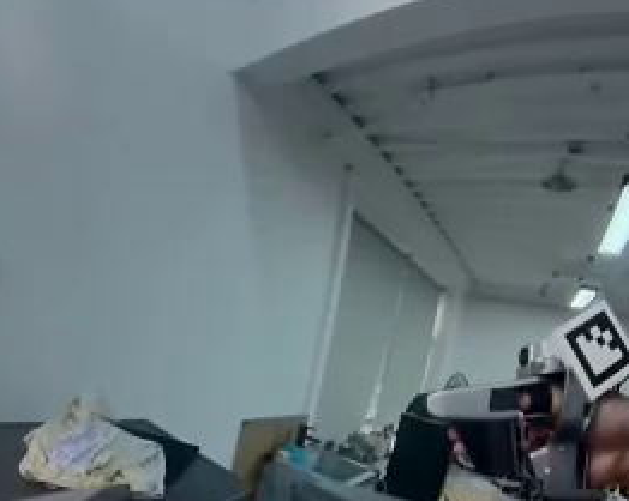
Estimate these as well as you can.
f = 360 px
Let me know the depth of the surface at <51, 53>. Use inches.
37.2 inches
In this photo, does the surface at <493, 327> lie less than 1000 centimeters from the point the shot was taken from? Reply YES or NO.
YES
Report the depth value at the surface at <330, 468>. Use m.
1.989 meters
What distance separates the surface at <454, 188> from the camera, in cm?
327.6 centimeters
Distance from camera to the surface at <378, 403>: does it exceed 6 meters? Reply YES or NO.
NO
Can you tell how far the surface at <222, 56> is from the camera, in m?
1.608 meters
